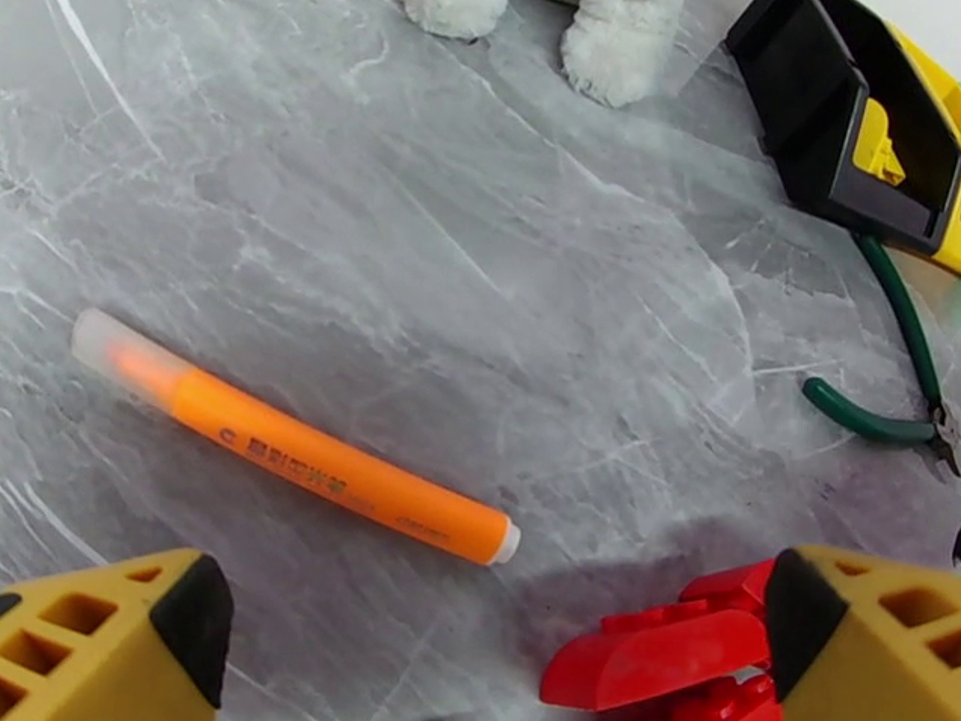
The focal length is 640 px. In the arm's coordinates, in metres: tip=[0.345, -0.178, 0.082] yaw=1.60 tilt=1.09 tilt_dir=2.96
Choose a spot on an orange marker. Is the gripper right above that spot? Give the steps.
Orange marker: pixel (412, 506)
Going straight down, the gripper lands at: (397, 607)
Error right in the image ~ 0.000 m
Error up in the image ~ 0.027 m
Image right, in the arm's axes = (cos(yaw), sin(yaw)) = (cos(1.60), sin(1.60)) = (-0.029, 1.000)
Image up, in the arm's axes = (-sin(yaw), cos(yaw)) = (-1.000, -0.029)
Move = error right * image right + error up * image up = 0.000 * (-0.029, 1.000) + 0.027 * (-1.000, -0.029) = (-0.027, -0.001) m
Goal = tip + move = (0.345, -0.178) + (-0.027, -0.001) = (0.318, -0.179) m
Distance to move = sqrt((-0.027)**2 + (-0.001)**2) = 0.027 m
Lined up (within 0.02 m)? 0.027 >= 0.02, so no
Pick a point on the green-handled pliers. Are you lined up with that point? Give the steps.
Green-handled pliers: pixel (936, 432)
Going straight down, the gripper lands at: (397, 607)
Error right in the image ~ 0.275 m
Error up in the image ~ 0.069 m
Image right, in the arm's axes = (cos(yaw), sin(yaw)) = (cos(1.60), sin(1.60)) = (-0.029, 1.000)
Image up, in the arm's axes = (-sin(yaw), cos(yaw)) = (-1.000, -0.029)
Move = error right * image right + error up * image up = 0.275 * (-0.029, 1.000) + 0.069 * (-1.000, -0.029) = (-0.077, 0.273) m
Goal = tip + move = (0.345, -0.178) + (-0.077, 0.273) = (0.268, 0.095) m
Distance to move = sqrt((-0.077)**2 + 0.273**2) = 0.284 m
Lined up (within 0.02 m)? 0.284 >= 0.02, so no
